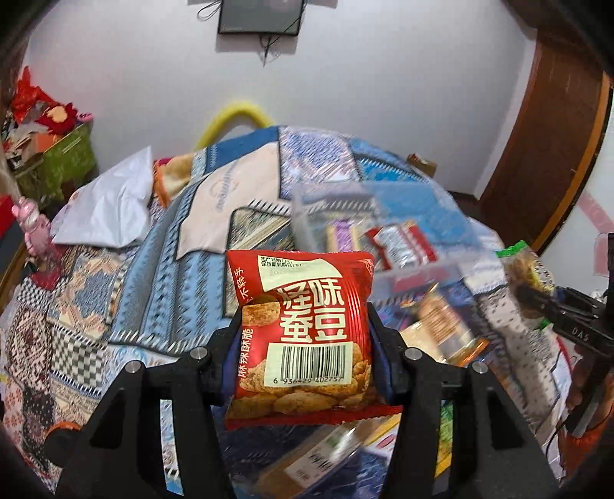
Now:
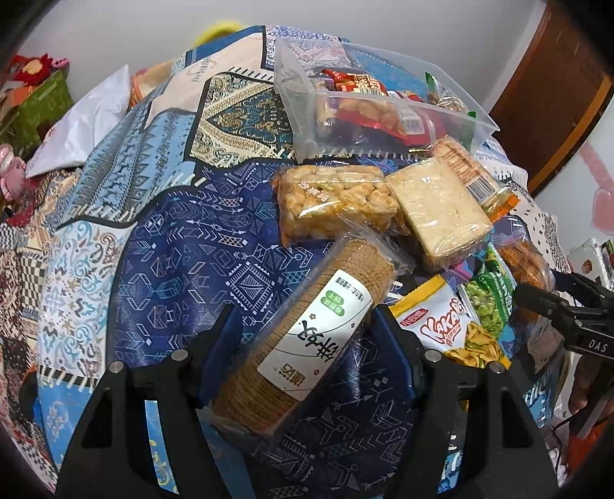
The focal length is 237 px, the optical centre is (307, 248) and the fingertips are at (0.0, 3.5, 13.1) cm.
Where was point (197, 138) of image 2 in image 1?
[230, 290]
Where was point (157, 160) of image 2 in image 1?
[196, 306]
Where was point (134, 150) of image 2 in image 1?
[170, 280]
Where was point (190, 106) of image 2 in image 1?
[218, 246]
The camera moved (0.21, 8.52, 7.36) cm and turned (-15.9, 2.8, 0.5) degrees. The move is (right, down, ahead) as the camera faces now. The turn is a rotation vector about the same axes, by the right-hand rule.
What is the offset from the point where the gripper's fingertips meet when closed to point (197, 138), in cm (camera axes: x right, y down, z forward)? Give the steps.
In image 1: (230, 290)
Lens distortion: too large to triangulate
Estimated depth ≈ 20.0 cm
Right of the camera ≈ -11.0 cm
Down from the camera ≈ -10.9 cm
From the fingertips = (right, down, depth) - fingertips = (-11.0, -10.9, 20.0) - (0.0, 3.5, 13.1) = (-11.0, -14.4, 6.9) cm
Would the fingertips close on that exact spot? no
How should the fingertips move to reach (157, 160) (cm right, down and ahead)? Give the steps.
In image 1: (196, 306)
Lens distortion: too large to triangulate
Estimated depth ≈ 18.8 cm
Right of the camera ≈ -14.9 cm
Down from the camera ≈ -8.7 cm
From the fingertips = (right, down, depth) - fingertips = (-14.9, -8.7, 18.8) - (0.0, 3.5, 13.1) = (-14.9, -12.2, 5.7) cm
Would the fingertips close on that exact spot? no
